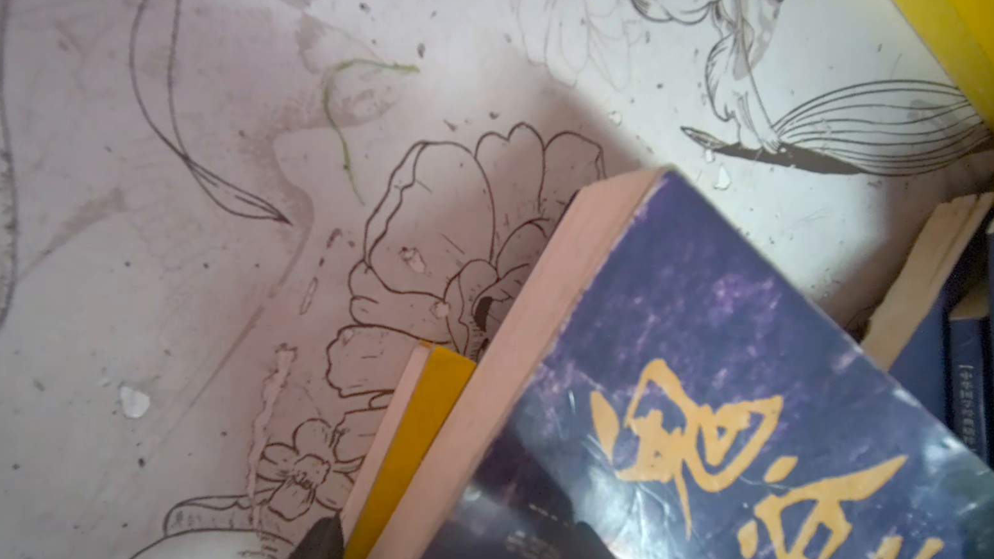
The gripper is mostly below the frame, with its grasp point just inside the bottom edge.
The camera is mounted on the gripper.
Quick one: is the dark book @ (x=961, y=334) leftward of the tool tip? No.
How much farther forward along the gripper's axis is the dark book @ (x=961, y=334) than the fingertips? Estimated 0.066 metres.
